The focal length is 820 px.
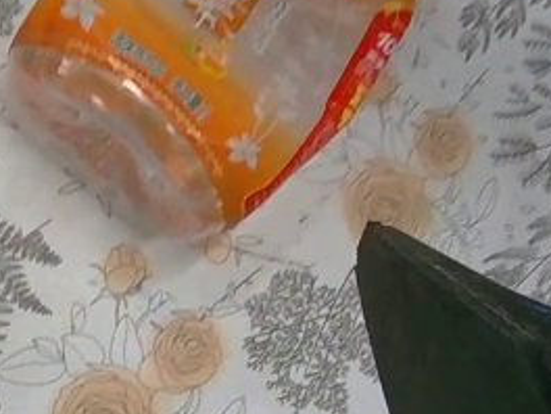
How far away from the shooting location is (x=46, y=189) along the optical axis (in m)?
0.30

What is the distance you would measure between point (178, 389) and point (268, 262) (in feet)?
0.20

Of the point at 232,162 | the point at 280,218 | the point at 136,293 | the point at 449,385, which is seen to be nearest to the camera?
the point at 449,385

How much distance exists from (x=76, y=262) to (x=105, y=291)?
0.02 m

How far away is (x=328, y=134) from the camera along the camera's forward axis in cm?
28.6

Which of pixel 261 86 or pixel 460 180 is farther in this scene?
pixel 460 180

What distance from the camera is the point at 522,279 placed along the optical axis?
1.250ft

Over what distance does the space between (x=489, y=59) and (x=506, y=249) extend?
8.6 cm

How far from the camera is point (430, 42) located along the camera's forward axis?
0.38m

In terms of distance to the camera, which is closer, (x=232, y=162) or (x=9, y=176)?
(x=232, y=162)

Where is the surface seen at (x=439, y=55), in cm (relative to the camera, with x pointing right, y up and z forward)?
(7.2, 6.8, 38.1)

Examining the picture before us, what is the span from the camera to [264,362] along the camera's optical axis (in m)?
0.33

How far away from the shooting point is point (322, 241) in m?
0.35

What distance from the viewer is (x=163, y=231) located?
304mm

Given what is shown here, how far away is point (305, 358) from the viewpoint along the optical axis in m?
0.34

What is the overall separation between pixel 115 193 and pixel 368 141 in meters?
0.12

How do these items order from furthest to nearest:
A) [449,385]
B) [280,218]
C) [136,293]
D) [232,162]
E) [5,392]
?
[280,218] > [136,293] > [5,392] > [232,162] > [449,385]

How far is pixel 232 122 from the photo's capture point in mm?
257

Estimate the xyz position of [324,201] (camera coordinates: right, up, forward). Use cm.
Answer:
(1.9, 0.3, 34.9)

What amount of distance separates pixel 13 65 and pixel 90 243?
0.256 feet

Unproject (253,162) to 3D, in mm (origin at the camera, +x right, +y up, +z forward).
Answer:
(-7, 14, 260)

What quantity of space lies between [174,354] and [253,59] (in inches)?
4.62
